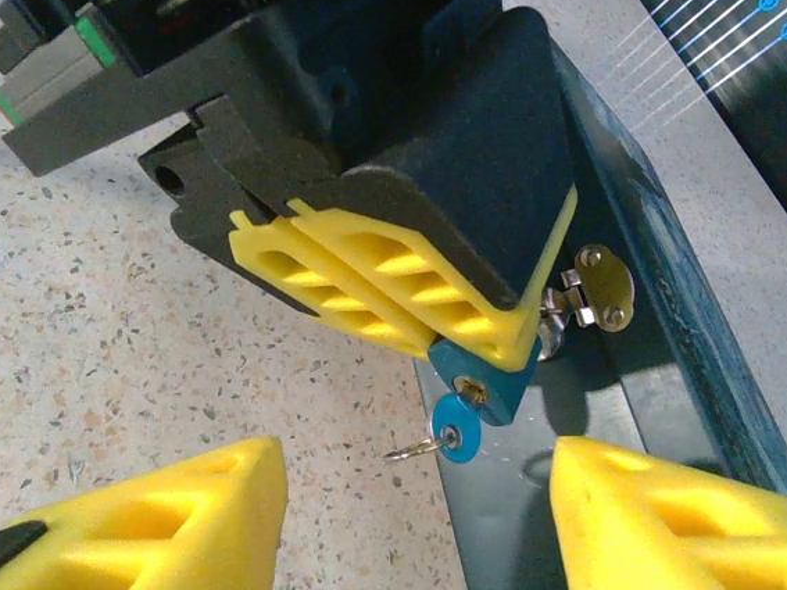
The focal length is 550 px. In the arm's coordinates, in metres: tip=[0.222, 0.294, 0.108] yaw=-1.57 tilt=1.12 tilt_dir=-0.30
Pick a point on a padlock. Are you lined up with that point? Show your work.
Padlock: at (489, 379)
Spot straight below the gripper: (248, 528)
Gap right in the image ~ 0.020 m
Gap up in the image ~ 0.020 m
Image right, in the arm's axes = (cos(yaw), sin(yaw)) = (cos(-1.57), sin(-1.57)) = (0.001, -1.000)
Image up, in the arm's axes = (-sin(yaw), cos(yaw)) = (1.000, 0.001)
Move = gap right * image right + gap up * image up = 0.020 * (0.001, -1.000) + 0.020 * (1.000, 0.001) = (0.020, -0.020) m
Target = tip + move = (0.222, 0.294) + (0.020, -0.020) = (0.242, 0.274) m
Length of the move = sqrt(0.020**2 + (-0.020)**2) = 0.028 m
Lined up (within 0.02 m)? 0.028 >= 0.02, so no
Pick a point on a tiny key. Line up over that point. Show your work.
Tiny key: at (453, 432)
Spot straight below the gripper: (248, 528)
Gap right in the image ~ 0.015 m
Gap up in the image ~ 0.010 m
Image right, in the arm's axes = (cos(yaw), sin(yaw)) = (cos(-1.57), sin(-1.57)) = (0.001, -1.000)
Image up, in the arm's axes = (-sin(yaw), cos(yaw)) = (1.000, 0.001)
Move = gap right * image right + gap up * image up = 0.015 * (0.001, -1.000) + 0.010 * (1.000, 0.001) = (0.010, -0.015) m
Target = tip + move = (0.222, 0.294) + (0.010, -0.015) = (0.232, 0.279) m
Length of the move = sqrt(0.010**2 + (-0.015)**2) = 0.018 m
Lined up already (within 0.02 m)? 0.018 < 0.02, so yes
